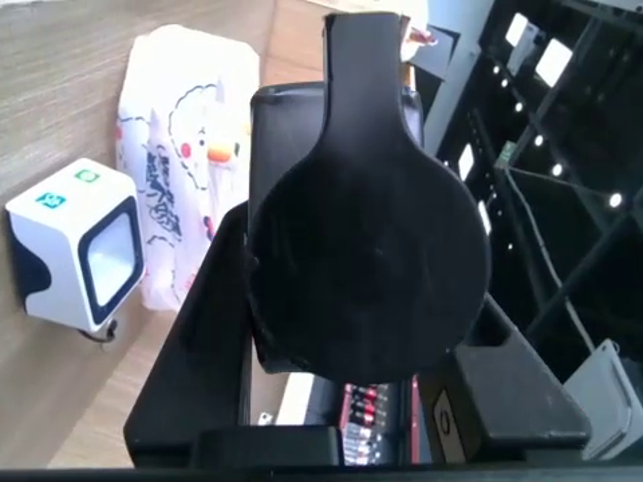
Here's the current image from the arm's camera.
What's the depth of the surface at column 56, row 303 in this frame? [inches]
about 12.7 inches
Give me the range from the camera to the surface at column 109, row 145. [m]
about 0.383 meters
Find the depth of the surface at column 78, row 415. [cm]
about 50.3 centimeters
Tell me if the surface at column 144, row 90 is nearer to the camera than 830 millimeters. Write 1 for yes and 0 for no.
1
